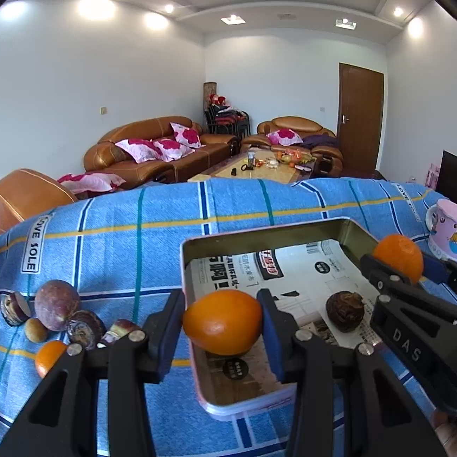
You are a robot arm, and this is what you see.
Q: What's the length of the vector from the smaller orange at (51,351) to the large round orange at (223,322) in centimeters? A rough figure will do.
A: approx 14 centimeters
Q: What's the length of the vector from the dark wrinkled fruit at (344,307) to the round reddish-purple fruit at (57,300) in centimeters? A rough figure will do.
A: approx 24 centimeters
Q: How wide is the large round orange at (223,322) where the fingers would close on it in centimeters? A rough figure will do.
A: I'd put it at 4 centimeters.
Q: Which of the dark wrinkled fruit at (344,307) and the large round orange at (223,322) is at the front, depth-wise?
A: The large round orange is closer.
